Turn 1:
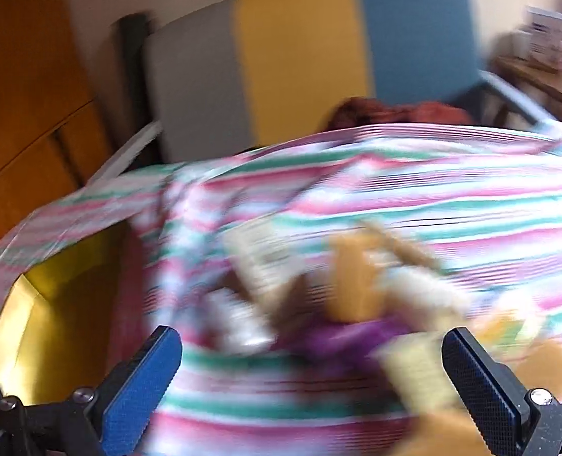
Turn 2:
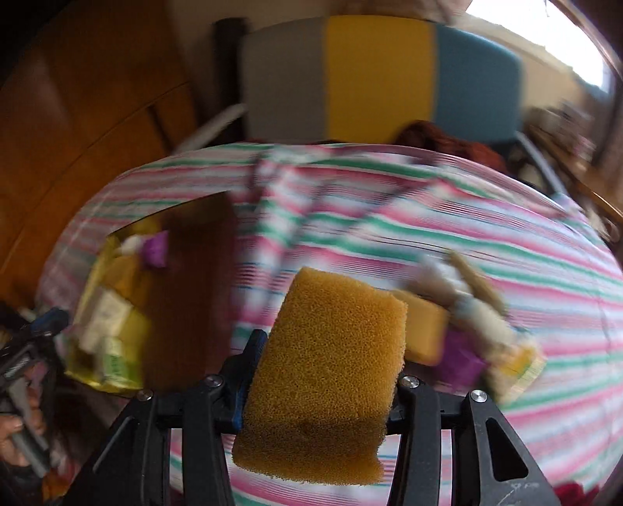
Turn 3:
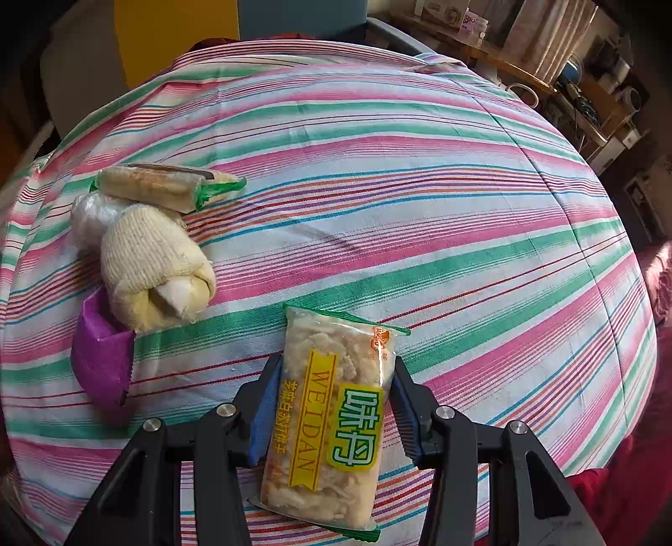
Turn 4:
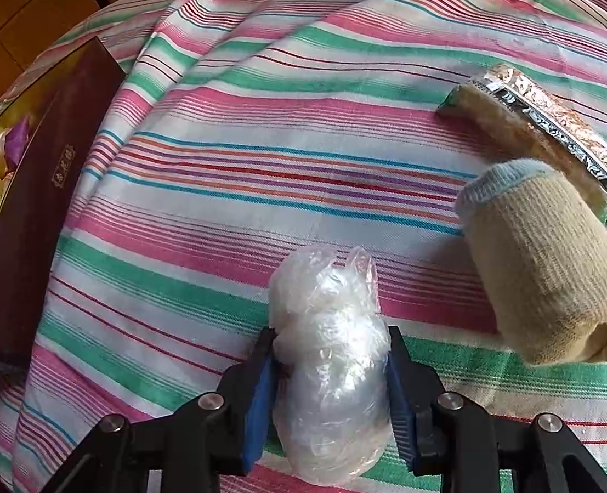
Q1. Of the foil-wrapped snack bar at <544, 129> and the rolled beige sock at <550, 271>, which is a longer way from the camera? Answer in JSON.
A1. {"estimate": "foil-wrapped snack bar"}

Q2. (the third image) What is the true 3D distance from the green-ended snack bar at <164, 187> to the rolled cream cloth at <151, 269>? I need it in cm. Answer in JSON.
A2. {"estimate_cm": 5.4}

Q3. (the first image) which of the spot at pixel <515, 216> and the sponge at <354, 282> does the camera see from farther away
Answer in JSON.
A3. {"estimate": "spot at pixel <515, 216>"}

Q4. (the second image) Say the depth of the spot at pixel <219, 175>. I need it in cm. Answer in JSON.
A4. {"estimate_cm": 44.5}

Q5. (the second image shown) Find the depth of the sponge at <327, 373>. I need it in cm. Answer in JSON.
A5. {"estimate_cm": 7.0}

